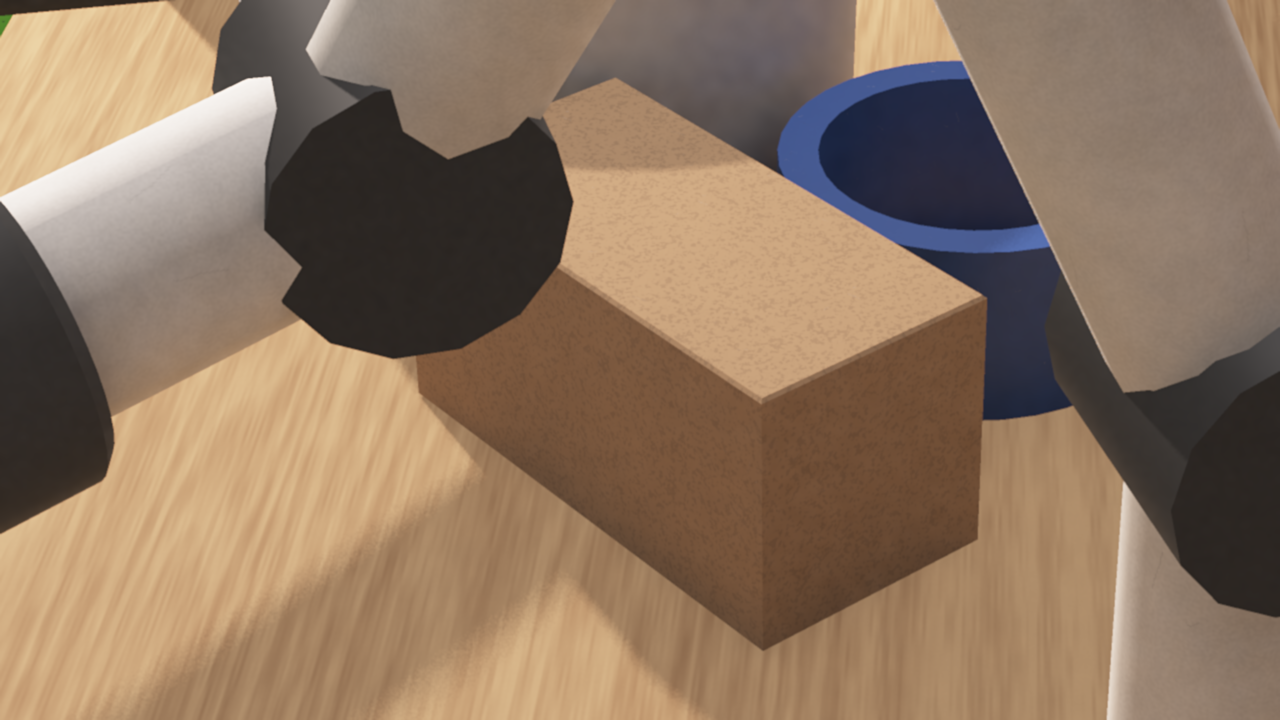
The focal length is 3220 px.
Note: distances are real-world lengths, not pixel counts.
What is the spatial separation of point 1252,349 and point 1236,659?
0.067 m

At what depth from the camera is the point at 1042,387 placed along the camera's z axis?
0.782m

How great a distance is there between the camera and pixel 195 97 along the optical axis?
933 mm

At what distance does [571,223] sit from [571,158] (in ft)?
0.098

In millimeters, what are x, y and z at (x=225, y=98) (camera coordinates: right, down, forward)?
(-71, -45, 550)

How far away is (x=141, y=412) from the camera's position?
2.617 ft

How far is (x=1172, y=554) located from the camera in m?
0.553

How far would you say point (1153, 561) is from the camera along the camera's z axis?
0.558 metres

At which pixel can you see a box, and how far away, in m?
(732, 376), 0.682 m

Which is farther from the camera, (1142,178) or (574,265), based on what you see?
(574,265)

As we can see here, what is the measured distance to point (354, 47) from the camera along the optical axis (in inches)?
20.93

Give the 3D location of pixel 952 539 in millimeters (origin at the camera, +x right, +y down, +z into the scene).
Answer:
(71, 41, 737)

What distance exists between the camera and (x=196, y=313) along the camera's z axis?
21.10 inches

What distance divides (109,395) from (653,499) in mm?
212

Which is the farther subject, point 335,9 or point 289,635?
point 289,635

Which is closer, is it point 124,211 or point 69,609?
point 124,211

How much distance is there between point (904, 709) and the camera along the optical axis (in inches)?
27.33

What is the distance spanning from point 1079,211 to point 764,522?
200 mm
